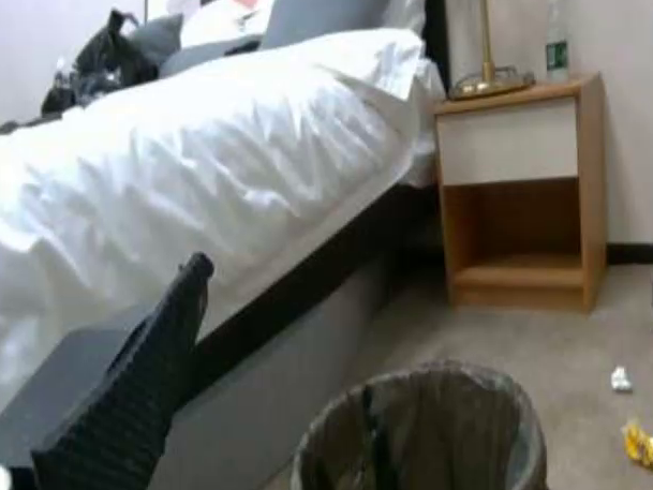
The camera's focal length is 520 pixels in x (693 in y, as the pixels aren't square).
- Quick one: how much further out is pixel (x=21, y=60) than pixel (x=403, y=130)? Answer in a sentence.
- My estimate is 197.6cm.
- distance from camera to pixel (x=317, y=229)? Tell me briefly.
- Close to 107.1cm.
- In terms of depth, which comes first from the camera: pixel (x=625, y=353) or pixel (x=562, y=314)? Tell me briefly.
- Going with pixel (x=625, y=353).
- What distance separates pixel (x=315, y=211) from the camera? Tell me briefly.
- 105.7cm.
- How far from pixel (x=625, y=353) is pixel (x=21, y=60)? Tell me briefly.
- Roughly 332.2cm in a straight line.
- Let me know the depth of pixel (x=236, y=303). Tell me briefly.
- Estimated at 92.4cm.
